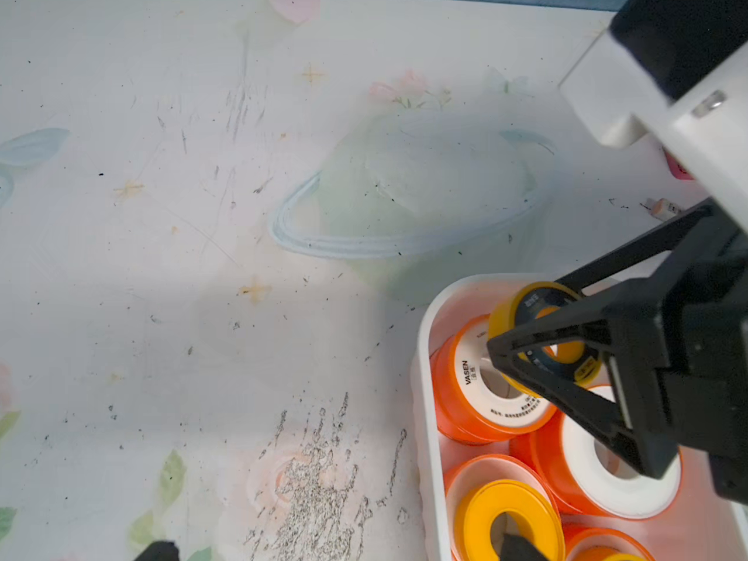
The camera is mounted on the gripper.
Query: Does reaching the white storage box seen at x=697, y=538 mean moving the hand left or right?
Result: Right
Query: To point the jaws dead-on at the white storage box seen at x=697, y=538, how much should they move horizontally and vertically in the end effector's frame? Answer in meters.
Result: 0.204 m to the right, 0.115 m down
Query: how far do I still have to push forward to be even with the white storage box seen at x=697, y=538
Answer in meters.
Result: Approximately 0.083 m
